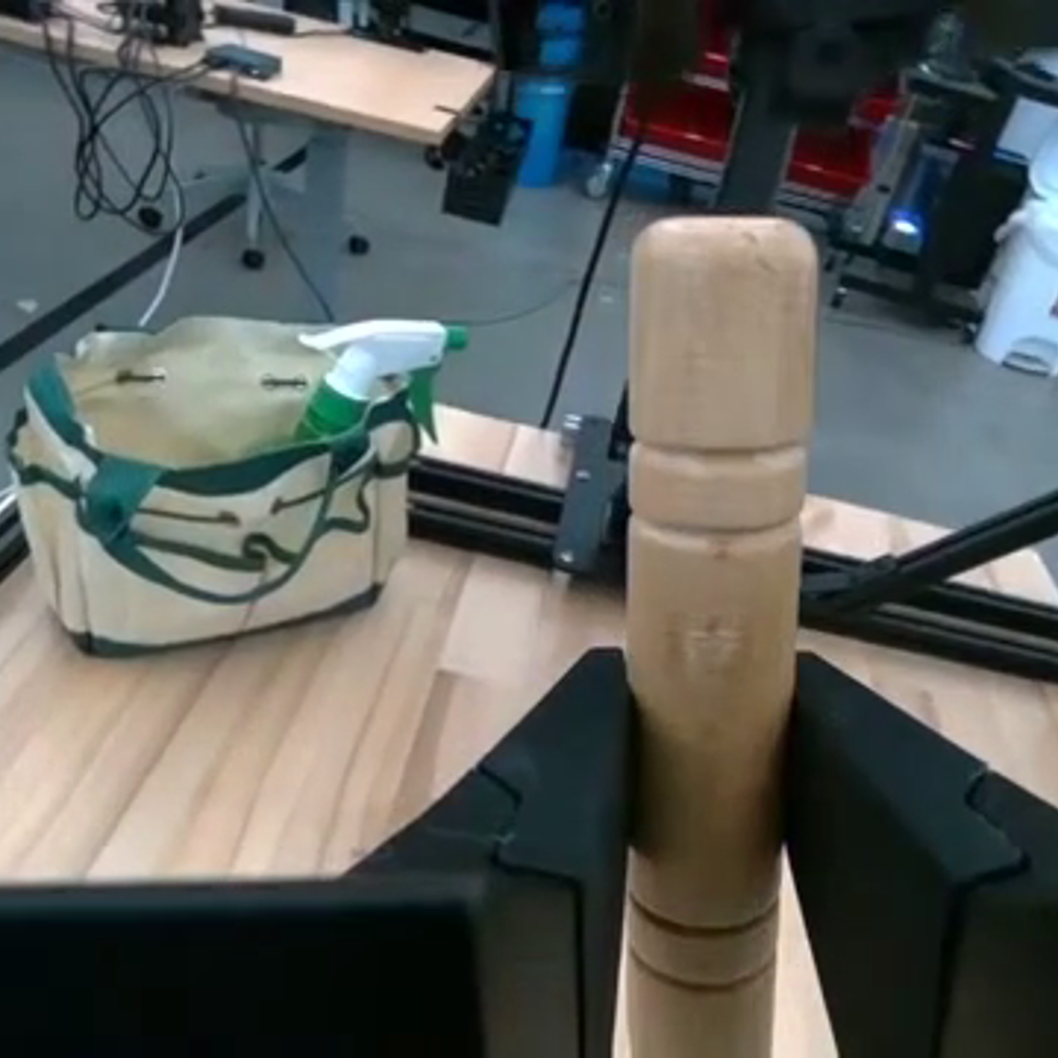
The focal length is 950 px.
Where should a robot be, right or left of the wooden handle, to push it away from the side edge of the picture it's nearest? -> right
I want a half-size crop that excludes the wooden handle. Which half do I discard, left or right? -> right
